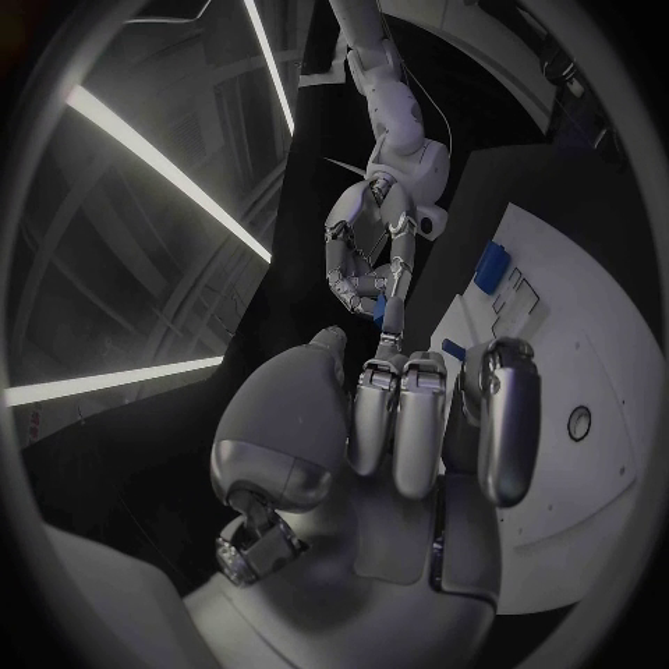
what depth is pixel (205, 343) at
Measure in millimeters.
around 2214 mm

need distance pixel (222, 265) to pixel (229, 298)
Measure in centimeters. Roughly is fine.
around 46 cm

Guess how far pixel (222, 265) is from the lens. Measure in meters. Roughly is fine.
around 2.06 m

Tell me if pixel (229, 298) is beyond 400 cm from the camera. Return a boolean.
false

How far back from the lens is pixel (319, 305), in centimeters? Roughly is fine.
around 129 cm

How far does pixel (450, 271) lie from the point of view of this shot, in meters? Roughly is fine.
around 0.40 m

